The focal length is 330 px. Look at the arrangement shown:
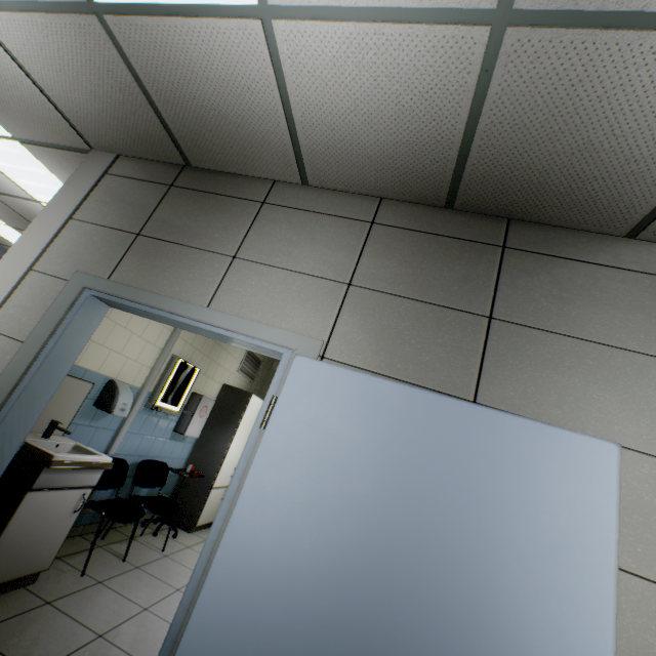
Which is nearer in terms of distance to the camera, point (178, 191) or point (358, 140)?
point (358, 140)

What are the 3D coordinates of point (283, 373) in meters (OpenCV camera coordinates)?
(-0.25, 0.25, 1.83)

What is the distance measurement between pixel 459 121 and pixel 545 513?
177 cm

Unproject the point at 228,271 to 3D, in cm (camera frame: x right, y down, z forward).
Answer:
(-66, -38, 216)

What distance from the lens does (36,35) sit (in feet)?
6.54

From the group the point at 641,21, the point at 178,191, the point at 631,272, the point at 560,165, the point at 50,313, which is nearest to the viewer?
the point at 641,21

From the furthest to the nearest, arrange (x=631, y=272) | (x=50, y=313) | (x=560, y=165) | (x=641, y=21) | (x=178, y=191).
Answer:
(x=178, y=191) > (x=50, y=313) > (x=631, y=272) > (x=560, y=165) > (x=641, y=21)

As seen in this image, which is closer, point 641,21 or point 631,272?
point 641,21

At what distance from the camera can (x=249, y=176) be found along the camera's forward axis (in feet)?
8.20

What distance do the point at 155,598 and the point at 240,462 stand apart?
241cm

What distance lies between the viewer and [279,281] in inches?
81.9

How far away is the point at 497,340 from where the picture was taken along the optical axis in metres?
1.75

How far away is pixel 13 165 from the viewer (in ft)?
11.8

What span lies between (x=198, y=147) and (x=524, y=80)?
2.05 meters

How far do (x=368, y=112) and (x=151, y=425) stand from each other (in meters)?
4.19

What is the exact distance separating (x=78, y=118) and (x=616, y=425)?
4008 mm

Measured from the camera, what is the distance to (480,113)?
5.12 feet

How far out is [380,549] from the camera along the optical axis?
1.31 metres

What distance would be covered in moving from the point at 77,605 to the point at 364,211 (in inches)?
142

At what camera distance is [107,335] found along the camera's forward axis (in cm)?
322

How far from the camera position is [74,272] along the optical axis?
2.34 m

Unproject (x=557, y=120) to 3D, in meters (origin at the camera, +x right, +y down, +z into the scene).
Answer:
(1.02, -0.93, 1.47)
